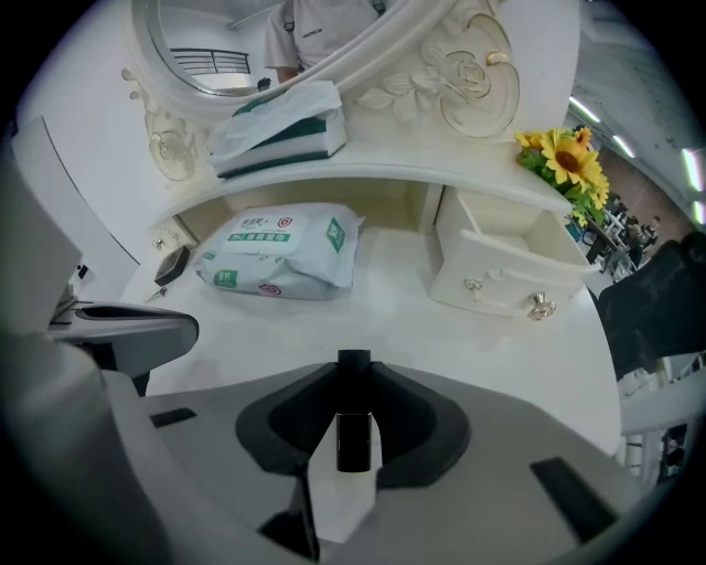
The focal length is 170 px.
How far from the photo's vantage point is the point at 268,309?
0.154m

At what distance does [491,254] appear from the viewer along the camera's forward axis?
0.286 feet

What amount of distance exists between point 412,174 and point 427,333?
13.5 centimetres

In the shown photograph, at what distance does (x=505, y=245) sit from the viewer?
8.1 centimetres

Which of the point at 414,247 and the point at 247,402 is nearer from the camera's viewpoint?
the point at 247,402

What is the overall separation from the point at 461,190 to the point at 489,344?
0.138 metres

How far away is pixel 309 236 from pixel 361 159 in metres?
0.088

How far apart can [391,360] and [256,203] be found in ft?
1.119

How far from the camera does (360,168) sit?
0.130 meters

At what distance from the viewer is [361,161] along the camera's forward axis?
131mm

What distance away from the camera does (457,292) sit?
0.125 metres

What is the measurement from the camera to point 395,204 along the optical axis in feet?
0.803

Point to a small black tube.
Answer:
[353, 441]

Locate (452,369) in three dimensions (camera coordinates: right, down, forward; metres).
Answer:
(0.077, 0.068, 0.111)

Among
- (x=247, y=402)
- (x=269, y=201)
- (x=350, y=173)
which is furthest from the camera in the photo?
(x=269, y=201)

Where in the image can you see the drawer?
(519, 270)

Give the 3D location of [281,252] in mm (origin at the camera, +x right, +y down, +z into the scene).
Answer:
(-66, -27, 144)

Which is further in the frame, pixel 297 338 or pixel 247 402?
pixel 297 338

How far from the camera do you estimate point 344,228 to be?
166 mm
